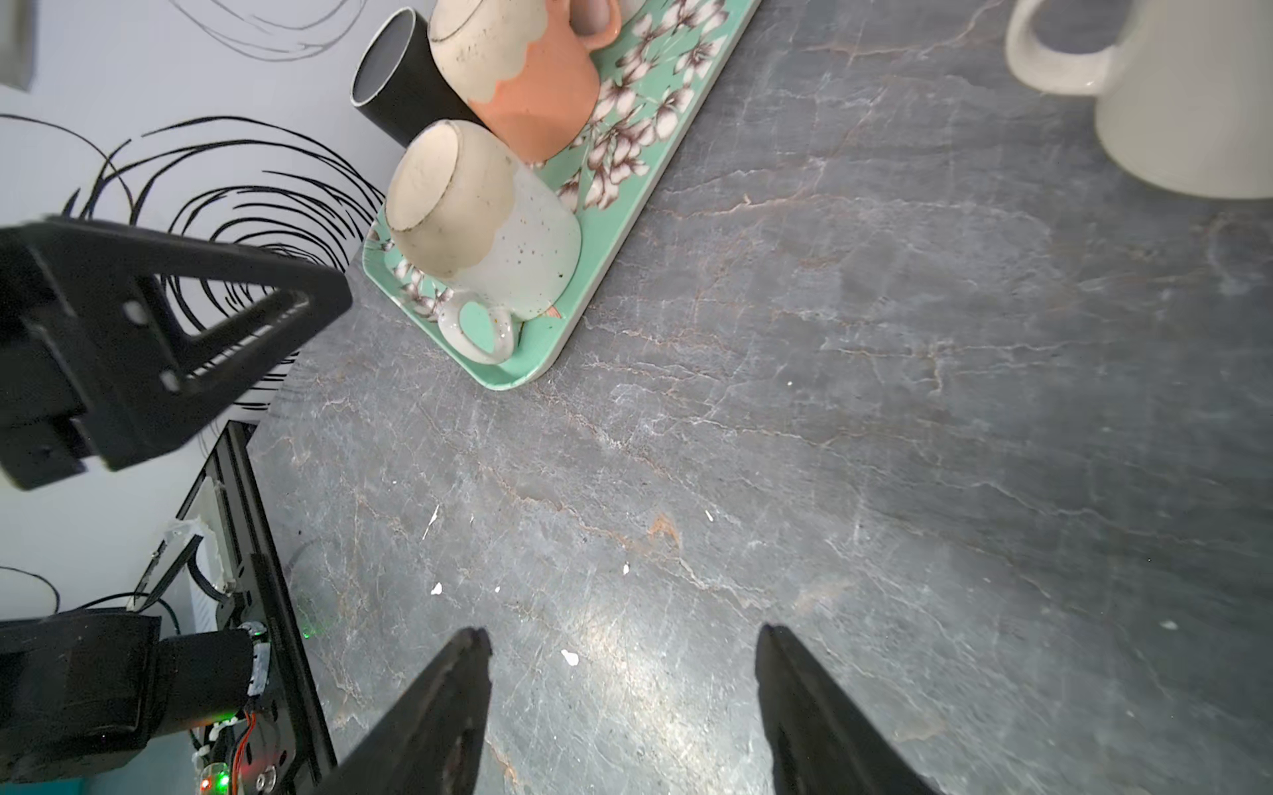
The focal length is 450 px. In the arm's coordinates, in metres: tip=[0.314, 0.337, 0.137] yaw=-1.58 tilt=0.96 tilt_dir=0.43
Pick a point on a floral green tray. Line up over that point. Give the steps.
Floral green tray: at (660, 64)
Where the gripper would land: (765, 611)
Gap right in the image ≈ -0.029 m
Gap up in the image ≈ 0.327 m
Image right, in the arm's axes = (cos(yaw), sin(yaw)) = (cos(-1.58), sin(-1.58)) = (-0.009, -1.000)
Image up, in the arm's axes = (-sin(yaw), cos(yaw)) = (1.000, -0.009)
Move = gap right * image right + gap up * image up = -0.029 * (-0.009, -1.000) + 0.327 * (1.000, -0.009) = (0.327, 0.026) m
New position = tip + move = (0.314, 0.337) + (0.327, 0.026) = (0.641, 0.363) m
Distance to move = sqrt(0.327^2 + 0.026^2) = 0.328 m
Already lined up (within 0.02 m)? 0.328 >= 0.02, so no
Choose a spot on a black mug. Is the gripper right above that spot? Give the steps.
Black mug: at (400, 92)
Where the gripper would land: (765, 611)
Gap right in the image ≈ -0.193 m
Gap up in the image ≈ 0.314 m
Image right, in the arm's axes = (cos(yaw), sin(yaw)) = (cos(-1.58), sin(-1.58)) = (-0.009, -1.000)
Image up, in the arm's axes = (-sin(yaw), cos(yaw)) = (1.000, -0.009)
Move = gap right * image right + gap up * image up = -0.193 * (-0.009, -1.000) + 0.314 * (1.000, -0.009) = (0.316, 0.190) m
New position = tip + move = (0.314, 0.337) + (0.316, 0.190) = (0.630, 0.527) m
Distance to move = sqrt(0.316^2 + 0.190^2) = 0.369 m
Lined up (within 0.02 m)? 0.369 >= 0.02, so no
